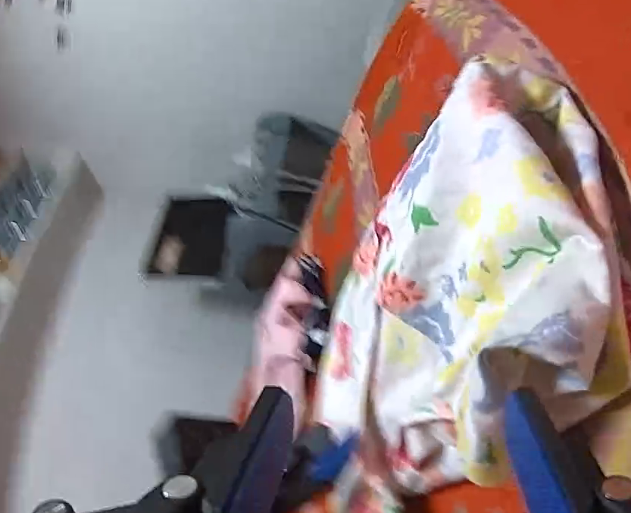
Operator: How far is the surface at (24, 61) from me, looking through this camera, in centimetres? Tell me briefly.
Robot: Approximately 131.5 cm.
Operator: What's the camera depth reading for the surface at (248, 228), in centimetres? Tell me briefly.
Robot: Close to 108.5 cm.
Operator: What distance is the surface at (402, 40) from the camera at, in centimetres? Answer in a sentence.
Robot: I'd estimate 46.7 cm.
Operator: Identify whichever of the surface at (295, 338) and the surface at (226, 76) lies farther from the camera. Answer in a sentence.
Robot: That would be the surface at (226, 76).
